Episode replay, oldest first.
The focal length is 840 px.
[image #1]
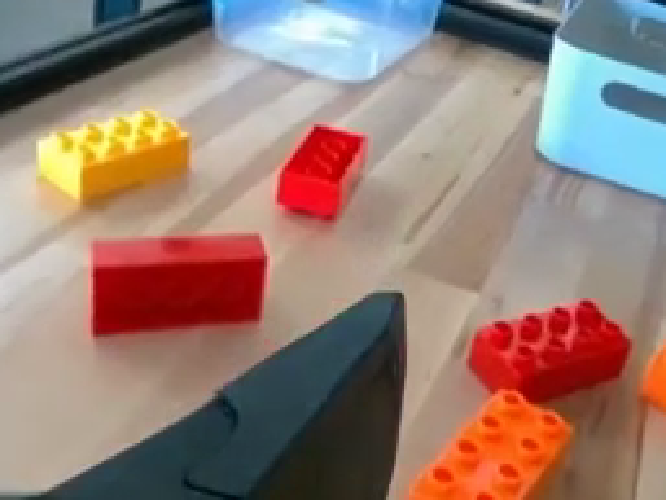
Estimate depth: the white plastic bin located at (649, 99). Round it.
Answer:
The range from the camera to the white plastic bin located at (649, 99) is 50 centimeters.
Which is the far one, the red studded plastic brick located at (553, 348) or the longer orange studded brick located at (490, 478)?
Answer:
In this photo, of the red studded plastic brick located at (553, 348) and the longer orange studded brick located at (490, 478), the more distant one is the red studded plastic brick.
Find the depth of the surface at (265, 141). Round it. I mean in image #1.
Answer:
The camera is separated from the surface at (265, 141) by 50 centimeters.
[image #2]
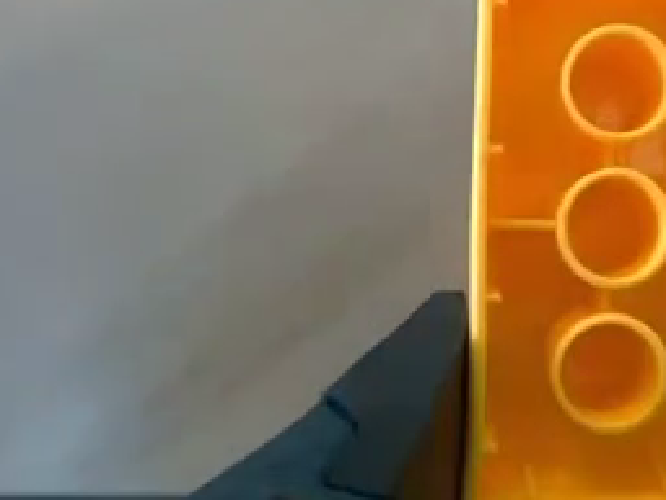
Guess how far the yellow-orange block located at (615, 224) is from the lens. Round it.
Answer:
The depth of the yellow-orange block located at (615, 224) is 9 centimeters.
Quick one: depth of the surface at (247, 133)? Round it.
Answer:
The z-distance from the camera to the surface at (247, 133) is 15 centimeters.
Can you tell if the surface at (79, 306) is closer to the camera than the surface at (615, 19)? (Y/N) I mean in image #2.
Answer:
N
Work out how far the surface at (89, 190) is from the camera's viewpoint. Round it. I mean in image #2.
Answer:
Seen from the camera, the surface at (89, 190) lies at a depth of 15 centimeters.
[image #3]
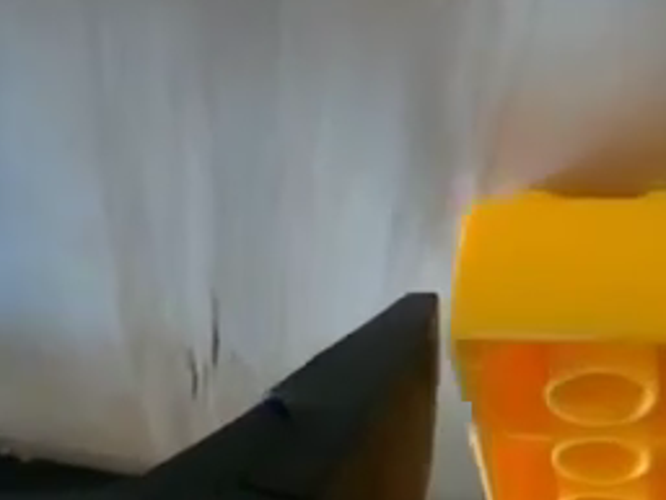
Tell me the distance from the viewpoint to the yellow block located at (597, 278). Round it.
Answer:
The yellow block located at (597, 278) has a depth from the camera of 9 centimeters.
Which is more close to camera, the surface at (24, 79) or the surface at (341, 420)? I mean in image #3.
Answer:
Of the surface at (24, 79) and the surface at (341, 420), nearest the camera position is the surface at (341, 420).
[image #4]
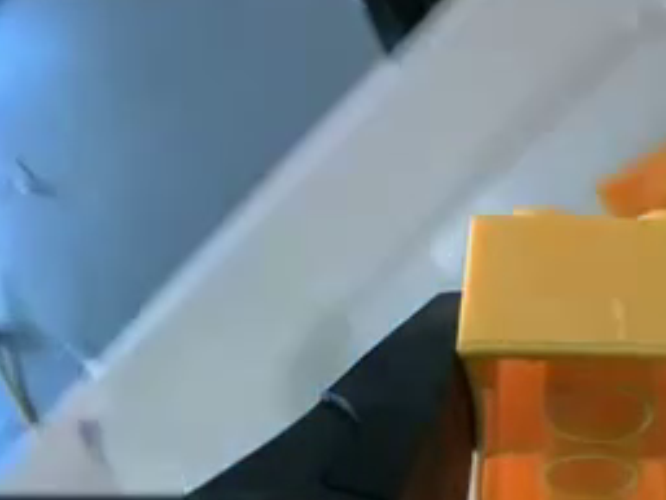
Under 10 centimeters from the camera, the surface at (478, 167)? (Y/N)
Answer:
N
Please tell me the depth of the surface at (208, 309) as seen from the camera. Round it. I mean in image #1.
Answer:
In camera coordinates, the surface at (208, 309) has a depth of 36 centimeters.
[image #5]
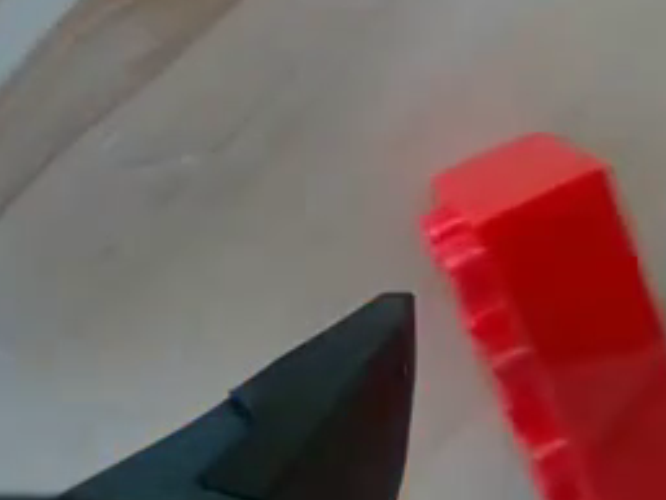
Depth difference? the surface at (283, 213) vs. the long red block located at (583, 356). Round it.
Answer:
The depth of the surface at (283, 213) minus the depth of the long red block located at (583, 356) comes out to 3 centimeters.
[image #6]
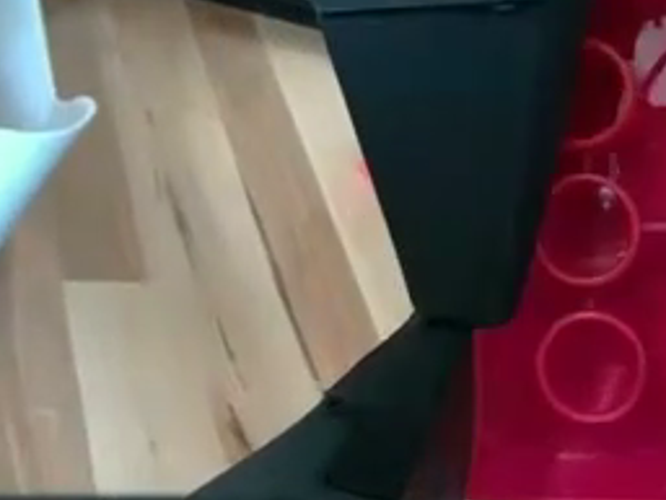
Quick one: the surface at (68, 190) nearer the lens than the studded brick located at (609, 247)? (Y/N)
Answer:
N
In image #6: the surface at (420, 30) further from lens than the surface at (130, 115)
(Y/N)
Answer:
N
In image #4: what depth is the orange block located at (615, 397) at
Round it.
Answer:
By my estimate, the orange block located at (615, 397) is 9 centimeters from the camera.
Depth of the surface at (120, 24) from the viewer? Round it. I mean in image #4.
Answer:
The surface at (120, 24) is at a depth of 160 centimeters.
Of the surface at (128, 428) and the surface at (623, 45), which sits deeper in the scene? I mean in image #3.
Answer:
In terms of distance to the camera, between the surface at (128, 428) and the surface at (623, 45) the larger belongs to the surface at (128, 428).
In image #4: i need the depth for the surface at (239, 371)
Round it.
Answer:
The surface at (239, 371) lies at roughly 26 centimeters from the camera.
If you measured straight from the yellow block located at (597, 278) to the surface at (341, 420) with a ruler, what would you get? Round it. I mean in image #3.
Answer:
The direct distance between the yellow block located at (597, 278) and the surface at (341, 420) works out to 3 centimeters.
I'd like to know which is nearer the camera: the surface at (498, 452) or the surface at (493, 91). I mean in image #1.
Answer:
Between the surface at (493, 91) and the surface at (498, 452), the nearer to the camera turns out to be the surface at (498, 452).
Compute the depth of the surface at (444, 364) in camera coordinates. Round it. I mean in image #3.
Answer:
From the lens, the surface at (444, 364) is about 13 centimeters away.
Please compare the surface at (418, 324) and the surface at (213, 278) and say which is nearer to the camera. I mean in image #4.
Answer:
Weighing the surface at (418, 324) against the surface at (213, 278) for camera distance, the nearer is the surface at (418, 324).
